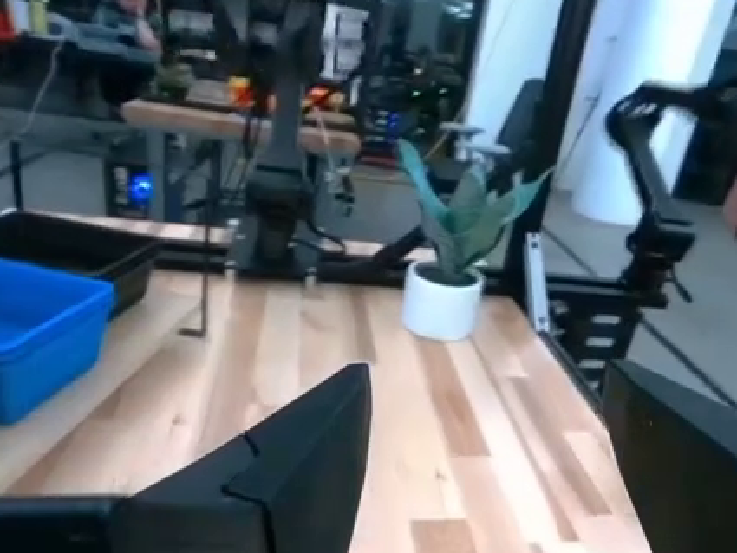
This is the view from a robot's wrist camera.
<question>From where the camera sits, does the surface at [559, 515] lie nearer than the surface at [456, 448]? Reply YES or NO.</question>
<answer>YES.</answer>
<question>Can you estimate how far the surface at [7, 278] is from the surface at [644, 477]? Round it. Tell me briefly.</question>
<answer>About 21 inches.</answer>
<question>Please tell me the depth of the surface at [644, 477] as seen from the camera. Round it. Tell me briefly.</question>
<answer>Somewhere near 3 inches.</answer>
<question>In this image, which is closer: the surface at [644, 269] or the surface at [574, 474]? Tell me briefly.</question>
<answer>The surface at [574, 474], I think.</answer>
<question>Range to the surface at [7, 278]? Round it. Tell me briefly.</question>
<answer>It's 19 inches away.</answer>
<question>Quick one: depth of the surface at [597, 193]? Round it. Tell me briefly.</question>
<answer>Around 176 inches.</answer>
